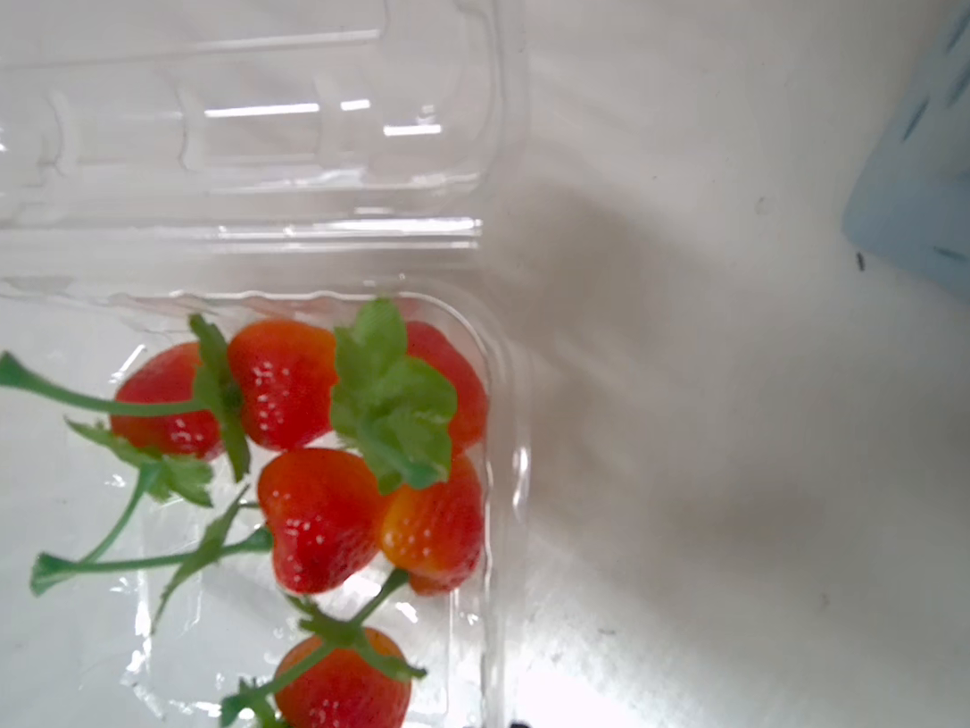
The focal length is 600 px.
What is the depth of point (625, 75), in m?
0.132
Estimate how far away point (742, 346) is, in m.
0.133
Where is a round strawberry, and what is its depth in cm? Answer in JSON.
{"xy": [435, 520], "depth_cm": 11.6}
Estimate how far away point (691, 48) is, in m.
0.129
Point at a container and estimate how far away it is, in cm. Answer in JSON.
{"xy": [197, 104], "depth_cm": 14.7}
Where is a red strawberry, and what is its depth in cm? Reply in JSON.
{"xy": [322, 502], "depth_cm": 11.8}
